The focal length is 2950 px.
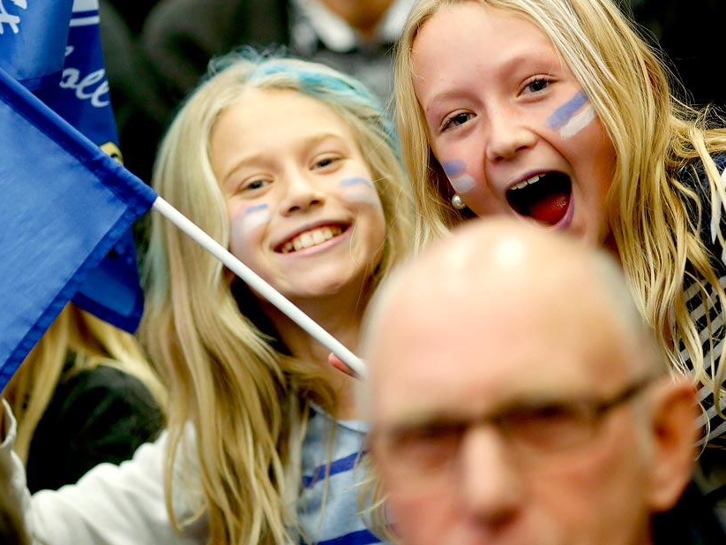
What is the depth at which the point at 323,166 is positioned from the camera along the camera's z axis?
21.5ft

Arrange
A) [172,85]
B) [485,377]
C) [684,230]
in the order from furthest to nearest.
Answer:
1. [172,85]
2. [684,230]
3. [485,377]

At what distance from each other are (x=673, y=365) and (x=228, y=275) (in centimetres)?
150

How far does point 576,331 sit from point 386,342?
9.4 inches

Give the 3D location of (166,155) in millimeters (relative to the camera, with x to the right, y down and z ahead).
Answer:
(-464, -275, 6965)

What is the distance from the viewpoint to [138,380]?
715 cm

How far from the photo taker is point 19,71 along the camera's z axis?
232 inches

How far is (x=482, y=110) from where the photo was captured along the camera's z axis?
5624mm

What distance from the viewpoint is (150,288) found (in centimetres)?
734

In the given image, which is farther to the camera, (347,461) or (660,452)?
(347,461)

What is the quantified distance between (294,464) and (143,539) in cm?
36

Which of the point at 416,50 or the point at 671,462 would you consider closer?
the point at 671,462

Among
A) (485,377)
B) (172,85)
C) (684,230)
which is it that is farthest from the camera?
(172,85)

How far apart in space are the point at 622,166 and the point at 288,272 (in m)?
1.00

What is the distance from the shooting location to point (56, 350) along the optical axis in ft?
23.0

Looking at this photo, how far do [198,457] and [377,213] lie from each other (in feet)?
2.21

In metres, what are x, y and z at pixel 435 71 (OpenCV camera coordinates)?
(0.14, -0.39, 5.73)

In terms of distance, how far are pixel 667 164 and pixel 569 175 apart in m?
0.23

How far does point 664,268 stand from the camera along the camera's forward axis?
5491 mm

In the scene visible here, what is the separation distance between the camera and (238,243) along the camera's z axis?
6.42 m

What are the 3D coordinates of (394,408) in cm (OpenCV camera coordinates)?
(4, 16, 340)

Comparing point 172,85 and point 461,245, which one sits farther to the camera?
point 172,85

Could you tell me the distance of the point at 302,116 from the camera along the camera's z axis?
6667 millimetres
